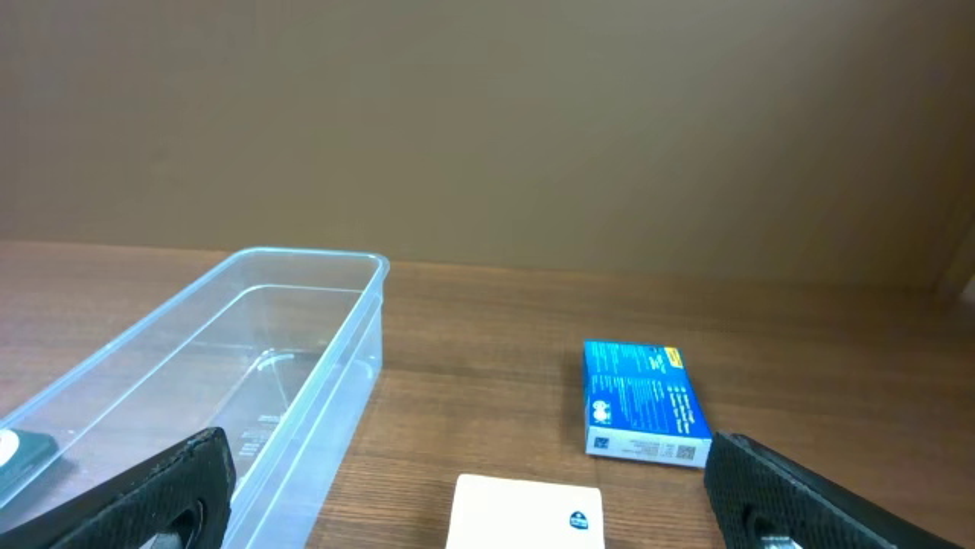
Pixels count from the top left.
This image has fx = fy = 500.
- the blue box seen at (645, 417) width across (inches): 3
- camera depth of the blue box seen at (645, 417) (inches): 14
